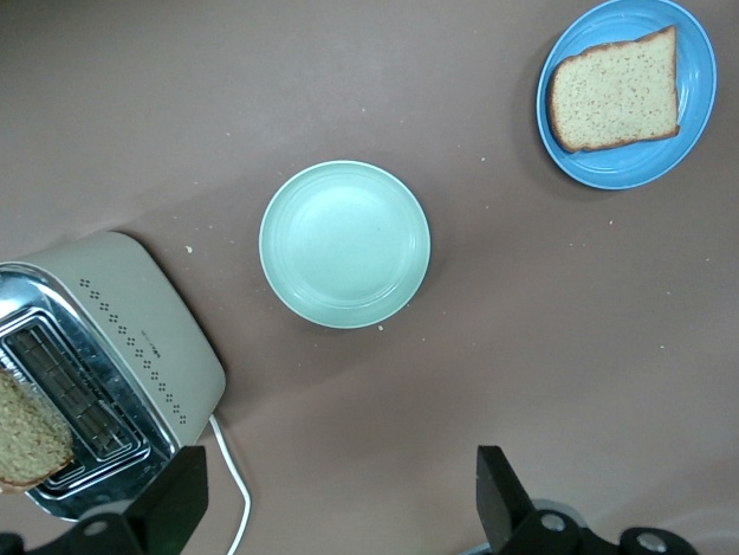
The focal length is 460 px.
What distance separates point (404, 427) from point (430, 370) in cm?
9.2

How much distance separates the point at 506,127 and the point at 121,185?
0.452 m

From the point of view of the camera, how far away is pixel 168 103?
1.674 ft

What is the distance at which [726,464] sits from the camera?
654mm

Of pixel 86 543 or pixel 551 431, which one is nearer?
pixel 86 543

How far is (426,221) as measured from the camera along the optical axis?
52.6 centimetres

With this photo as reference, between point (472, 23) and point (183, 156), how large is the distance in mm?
354

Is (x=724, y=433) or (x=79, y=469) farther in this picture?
(x=724, y=433)

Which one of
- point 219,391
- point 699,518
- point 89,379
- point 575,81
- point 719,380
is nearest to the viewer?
point 89,379

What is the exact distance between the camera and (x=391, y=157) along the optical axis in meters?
0.532

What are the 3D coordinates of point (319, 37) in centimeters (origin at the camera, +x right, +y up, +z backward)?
(-5.4, 26.0, -49.6)

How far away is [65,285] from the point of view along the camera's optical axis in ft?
1.281

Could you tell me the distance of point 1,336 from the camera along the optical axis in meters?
0.386

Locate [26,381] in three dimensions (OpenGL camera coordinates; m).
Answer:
(-0.299, -0.091, -0.398)

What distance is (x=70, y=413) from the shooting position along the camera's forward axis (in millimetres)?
413

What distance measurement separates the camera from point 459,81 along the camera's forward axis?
0.512 metres

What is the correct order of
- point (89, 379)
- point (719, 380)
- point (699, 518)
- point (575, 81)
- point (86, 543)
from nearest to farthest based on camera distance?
1. point (86, 543)
2. point (89, 379)
3. point (575, 81)
4. point (719, 380)
5. point (699, 518)

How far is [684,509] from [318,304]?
63.0 cm

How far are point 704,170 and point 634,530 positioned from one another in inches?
23.33

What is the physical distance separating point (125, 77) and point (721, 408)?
34.24 inches

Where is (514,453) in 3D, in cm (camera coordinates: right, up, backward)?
(20.6, -25.0, -64.2)

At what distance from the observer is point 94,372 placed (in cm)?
40.0

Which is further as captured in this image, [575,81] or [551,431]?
[551,431]
